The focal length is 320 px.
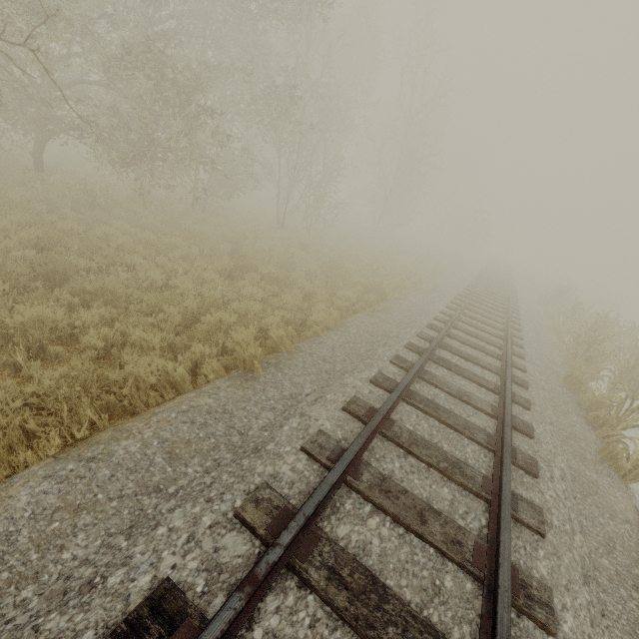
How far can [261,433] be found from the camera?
3641mm

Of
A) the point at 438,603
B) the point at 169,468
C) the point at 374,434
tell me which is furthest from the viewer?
the point at 374,434

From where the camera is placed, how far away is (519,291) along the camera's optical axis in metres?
20.5

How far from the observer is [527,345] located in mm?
9625

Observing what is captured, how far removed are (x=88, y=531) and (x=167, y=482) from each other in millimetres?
618

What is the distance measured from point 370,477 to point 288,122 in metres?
15.1

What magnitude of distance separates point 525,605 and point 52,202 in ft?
43.3

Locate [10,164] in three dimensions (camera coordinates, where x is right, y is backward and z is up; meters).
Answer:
(-12.64, -13.07, 6.35)

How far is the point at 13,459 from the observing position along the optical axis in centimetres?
294

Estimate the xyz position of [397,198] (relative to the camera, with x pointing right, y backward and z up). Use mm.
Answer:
(6600, -26906, 10216)

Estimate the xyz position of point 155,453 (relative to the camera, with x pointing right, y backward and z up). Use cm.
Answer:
(-159, -309, -130)

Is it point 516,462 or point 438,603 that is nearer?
point 438,603

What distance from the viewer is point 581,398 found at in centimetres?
730

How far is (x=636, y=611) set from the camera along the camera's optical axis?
120 inches

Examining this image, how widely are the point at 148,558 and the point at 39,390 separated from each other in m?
2.50

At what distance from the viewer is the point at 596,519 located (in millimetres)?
4023

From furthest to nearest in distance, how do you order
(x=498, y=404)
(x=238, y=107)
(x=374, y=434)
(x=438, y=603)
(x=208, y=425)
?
(x=238, y=107) > (x=498, y=404) > (x=374, y=434) > (x=208, y=425) > (x=438, y=603)

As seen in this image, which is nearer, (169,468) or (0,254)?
(169,468)

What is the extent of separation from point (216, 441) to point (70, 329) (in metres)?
3.46

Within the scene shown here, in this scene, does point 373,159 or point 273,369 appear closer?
point 273,369

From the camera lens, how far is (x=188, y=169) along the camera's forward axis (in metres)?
12.0

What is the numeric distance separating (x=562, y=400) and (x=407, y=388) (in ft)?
14.6

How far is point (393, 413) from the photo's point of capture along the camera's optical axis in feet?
14.9
